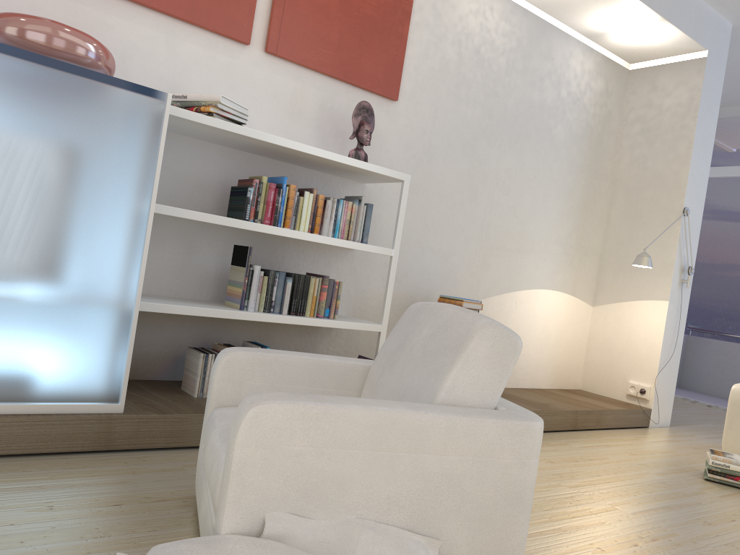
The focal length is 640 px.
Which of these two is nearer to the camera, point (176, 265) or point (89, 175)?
point (89, 175)

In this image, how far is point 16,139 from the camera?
7.97 ft

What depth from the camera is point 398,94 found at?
14.2 ft

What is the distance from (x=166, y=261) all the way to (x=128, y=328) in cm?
82

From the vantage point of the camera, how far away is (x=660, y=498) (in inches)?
131

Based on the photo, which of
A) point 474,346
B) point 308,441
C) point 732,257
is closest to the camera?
point 308,441

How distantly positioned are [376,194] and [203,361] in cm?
170

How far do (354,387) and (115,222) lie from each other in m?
1.22

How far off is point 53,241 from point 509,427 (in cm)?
189

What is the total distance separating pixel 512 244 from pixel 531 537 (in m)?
3.05

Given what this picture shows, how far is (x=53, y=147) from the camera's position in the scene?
8.23 ft

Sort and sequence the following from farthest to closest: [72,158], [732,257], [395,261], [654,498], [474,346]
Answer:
1. [732,257]
2. [395,261]
3. [654,498]
4. [72,158]
5. [474,346]

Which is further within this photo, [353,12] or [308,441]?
[353,12]

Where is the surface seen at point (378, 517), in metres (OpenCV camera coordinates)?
(0.02, 0.63, 1.68)

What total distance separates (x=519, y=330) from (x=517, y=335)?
354 cm

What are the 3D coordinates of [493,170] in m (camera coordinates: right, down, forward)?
(0.96, -0.83, 5.00)

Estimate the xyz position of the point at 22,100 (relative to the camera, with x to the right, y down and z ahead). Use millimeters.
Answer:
(-1319, -670, 2429)

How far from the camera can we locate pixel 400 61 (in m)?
4.30

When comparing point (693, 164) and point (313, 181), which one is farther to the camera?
point (693, 164)

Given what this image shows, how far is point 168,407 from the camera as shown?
2.98m

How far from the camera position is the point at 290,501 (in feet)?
5.27

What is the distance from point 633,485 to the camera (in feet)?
11.5

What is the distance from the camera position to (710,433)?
18.5 ft
